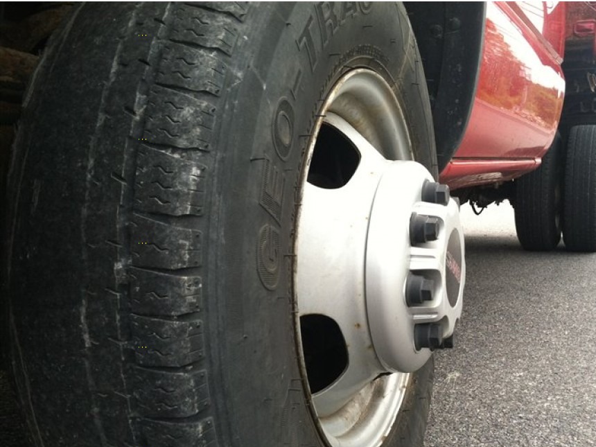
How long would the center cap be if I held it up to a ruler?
23.0 cm.
